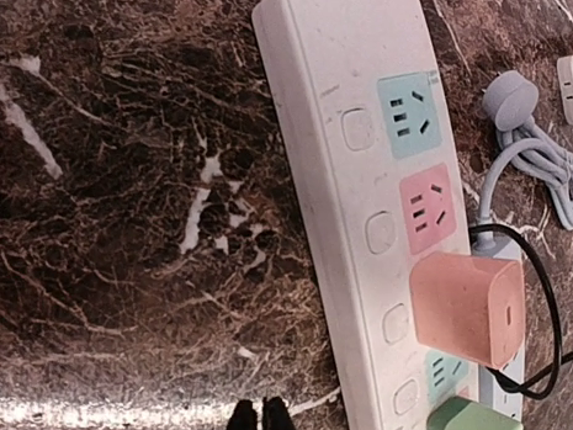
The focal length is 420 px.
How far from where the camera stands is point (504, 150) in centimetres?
22.8

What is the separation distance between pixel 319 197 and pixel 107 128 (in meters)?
0.082

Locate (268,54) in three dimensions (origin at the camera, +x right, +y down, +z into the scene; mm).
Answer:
(-7, -63, 158)

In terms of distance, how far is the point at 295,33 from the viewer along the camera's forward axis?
0.462 feet

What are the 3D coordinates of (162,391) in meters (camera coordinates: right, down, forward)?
(-0.048, 0.071, 0.153)

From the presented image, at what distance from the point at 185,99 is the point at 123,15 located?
0.133 feet

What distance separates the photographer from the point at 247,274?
17.0cm

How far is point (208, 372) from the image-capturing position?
0.164 meters

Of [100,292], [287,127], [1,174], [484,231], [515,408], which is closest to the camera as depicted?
[1,174]

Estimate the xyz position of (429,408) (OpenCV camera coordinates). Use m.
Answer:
(0.074, 0.099, 0.193)

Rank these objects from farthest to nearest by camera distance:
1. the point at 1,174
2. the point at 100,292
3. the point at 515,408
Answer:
the point at 515,408, the point at 100,292, the point at 1,174

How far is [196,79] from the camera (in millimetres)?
154

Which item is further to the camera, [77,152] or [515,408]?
[515,408]

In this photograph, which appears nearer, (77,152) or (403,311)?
(77,152)

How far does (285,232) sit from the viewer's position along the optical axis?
0.585 feet

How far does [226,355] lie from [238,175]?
2.91 inches

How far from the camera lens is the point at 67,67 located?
0.128 metres

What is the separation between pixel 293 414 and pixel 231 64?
16.0 centimetres

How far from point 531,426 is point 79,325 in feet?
1.379

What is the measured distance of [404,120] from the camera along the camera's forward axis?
6.70 inches

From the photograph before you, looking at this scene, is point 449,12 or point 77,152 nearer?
point 77,152

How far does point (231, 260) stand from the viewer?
166mm

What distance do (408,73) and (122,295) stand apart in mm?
146
